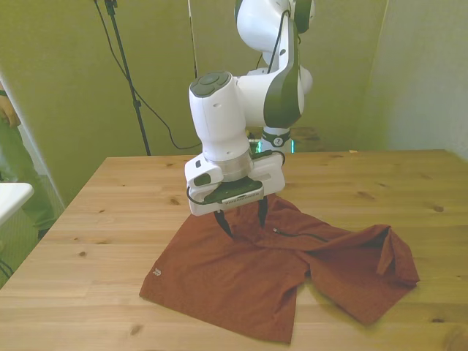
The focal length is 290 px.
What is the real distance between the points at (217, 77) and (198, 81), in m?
0.032
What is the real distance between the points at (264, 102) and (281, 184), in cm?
17.6
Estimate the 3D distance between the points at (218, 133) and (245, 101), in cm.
8.9
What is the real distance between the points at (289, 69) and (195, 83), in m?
0.174
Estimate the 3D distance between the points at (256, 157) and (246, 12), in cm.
31.9
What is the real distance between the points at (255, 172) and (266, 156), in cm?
3.8
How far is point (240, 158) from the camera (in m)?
0.500
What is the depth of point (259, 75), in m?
0.517
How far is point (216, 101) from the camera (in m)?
0.436
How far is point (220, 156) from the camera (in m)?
0.490
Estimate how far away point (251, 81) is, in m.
0.507
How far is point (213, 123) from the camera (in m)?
0.453
